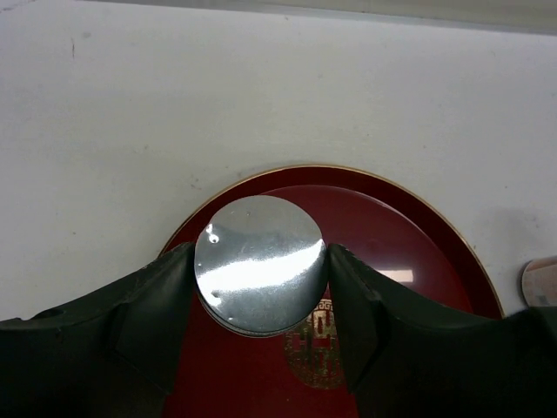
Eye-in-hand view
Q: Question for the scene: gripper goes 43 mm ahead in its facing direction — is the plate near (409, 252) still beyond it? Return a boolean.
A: true
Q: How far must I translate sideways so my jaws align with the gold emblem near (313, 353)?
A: 39 mm right, roughly.
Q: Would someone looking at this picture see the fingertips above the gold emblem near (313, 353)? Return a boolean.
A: True.
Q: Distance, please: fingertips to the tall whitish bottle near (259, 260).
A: It's 16 mm.
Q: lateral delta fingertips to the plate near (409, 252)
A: That's 132 mm right.
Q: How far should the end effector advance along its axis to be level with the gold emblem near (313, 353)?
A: Something like 6 mm.
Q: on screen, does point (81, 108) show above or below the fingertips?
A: Point (81, 108) appears above the fingertips in the photo.
